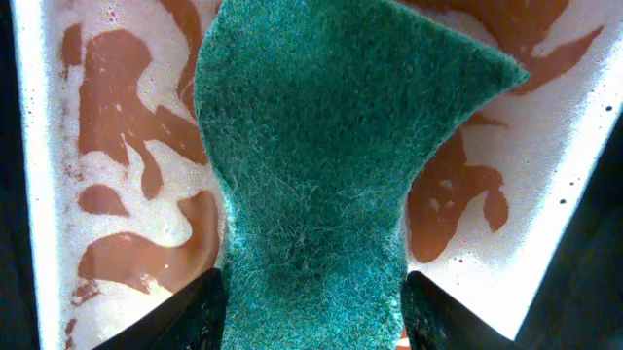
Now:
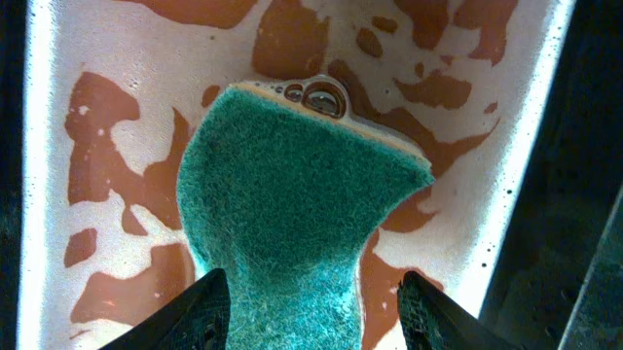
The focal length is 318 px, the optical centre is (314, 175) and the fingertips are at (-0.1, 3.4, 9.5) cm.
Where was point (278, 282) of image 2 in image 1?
[318, 211]
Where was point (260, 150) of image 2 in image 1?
[296, 37]
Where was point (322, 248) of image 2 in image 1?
[373, 170]
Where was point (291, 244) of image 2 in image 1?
[336, 163]
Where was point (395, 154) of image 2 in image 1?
[475, 43]
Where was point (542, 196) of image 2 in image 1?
out of view
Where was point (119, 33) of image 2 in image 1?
out of view
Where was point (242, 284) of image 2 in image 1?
[274, 214]
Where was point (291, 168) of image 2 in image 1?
[338, 61]
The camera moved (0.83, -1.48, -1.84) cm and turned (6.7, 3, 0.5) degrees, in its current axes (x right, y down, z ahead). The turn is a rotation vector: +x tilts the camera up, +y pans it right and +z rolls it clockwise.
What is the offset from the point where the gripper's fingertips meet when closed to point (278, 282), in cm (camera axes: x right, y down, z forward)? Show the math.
In image 1: (318, 211)
Lens distortion: small
Without the rotation = (318, 211) rotated by (-6.7, -3, -0.5) degrees = (302, 249)
Parallax in y = 249 − 282 = -33 px
Pixels from centre = 249 − 175 = 74 px
Depth = (focal length × move down − pixels from centre × move ahead) ÷ parallax = (318 × (-1.48) − 74 × (-1.84)) ÷ (-33) = (-470.64 − (-136.16)) ÷ (-33) = -334.48 ÷ (-33) = 10.1 cm
Right of the camera = (x − centre x) × depth ÷ focal length = (278 − 314) × 10.1 ÷ 318 = -1.1 cm
Down from the camera = (y − centre y) × depth ÷ focal length = (282 − 175) × 10.1 ÷ 318 = 3.4 cm
From the fingertips = (right, down, depth) − fingertips = (-1.1, 3.4, 10.1) − (-0.1, 3.4, 9.5) = (-1.0, 0.0, 0.6) cm
Between the fingers? maybe
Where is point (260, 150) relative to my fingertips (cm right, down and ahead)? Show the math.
In image 1: (296, 37)
Lens distortion: small
Without the rotation = (296, 37) rotated by (-6.7, -3, -0.5) degrees = (279, 79)
Parallax in y = 79 − 150 = -71 px
Pixels from centre = 79 − 175 = -96 px
Depth = (focal length × move down − pixels from centre × move ahead) ÷ parallax = (318 × (-1.48) − (-96) × (-1.84)) ÷ (-71) = (-470.64 − 176.64) ÷ (-71) = -647.28 ÷ (-71) = 9.1 cm
Right of the camera = (x − centre x) × depth ÷ focal length = (260 − 314) × 9.1 ÷ 318 = -1.5 cm
Down from the camera = (y − centre y) × depth ÷ focal length = (150 − 175) × 9.1 ÷ 318 = -0.7 cm
From the fingertips = (right, down, depth) − fingertips = (-1.5, -0.7, 9.1) − (-0.1, 3.4, 9.5) = (-1.4, -4.1, -0.4) cm
Between the fingers? no
